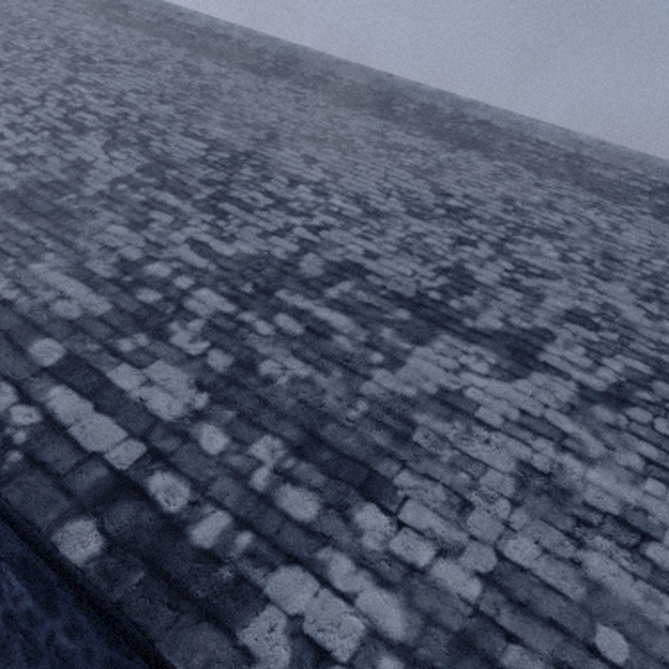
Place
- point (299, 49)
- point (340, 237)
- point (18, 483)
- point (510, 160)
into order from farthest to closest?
point (299, 49), point (510, 160), point (340, 237), point (18, 483)

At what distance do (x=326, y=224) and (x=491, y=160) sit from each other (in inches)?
131

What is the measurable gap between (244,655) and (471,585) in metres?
1.54

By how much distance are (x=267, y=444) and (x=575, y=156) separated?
7.09 metres

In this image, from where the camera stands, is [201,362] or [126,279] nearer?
[201,362]

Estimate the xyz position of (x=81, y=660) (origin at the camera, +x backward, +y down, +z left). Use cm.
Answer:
(-371, 224, 174)

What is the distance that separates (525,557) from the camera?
155 inches

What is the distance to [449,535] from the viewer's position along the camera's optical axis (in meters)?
4.01

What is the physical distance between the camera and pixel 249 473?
4241mm

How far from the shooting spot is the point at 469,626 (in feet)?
11.7

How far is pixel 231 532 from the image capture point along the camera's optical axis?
388 cm

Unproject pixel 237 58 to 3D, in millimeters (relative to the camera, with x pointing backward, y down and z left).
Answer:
(-11382, -5342, 1926)

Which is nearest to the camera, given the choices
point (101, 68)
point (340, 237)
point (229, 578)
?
point (229, 578)

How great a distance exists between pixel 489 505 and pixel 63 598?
3.12 metres

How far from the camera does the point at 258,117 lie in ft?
30.9

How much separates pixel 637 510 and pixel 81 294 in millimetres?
5222

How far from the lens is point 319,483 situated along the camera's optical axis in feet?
13.9

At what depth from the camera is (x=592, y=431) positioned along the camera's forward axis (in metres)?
4.84

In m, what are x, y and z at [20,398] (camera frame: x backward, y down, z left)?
(-4.57, 0.53, 2.60)

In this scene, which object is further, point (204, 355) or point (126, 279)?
point (126, 279)

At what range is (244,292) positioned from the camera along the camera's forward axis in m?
5.86

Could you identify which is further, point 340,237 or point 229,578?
point 340,237

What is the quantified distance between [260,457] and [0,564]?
6.88 ft
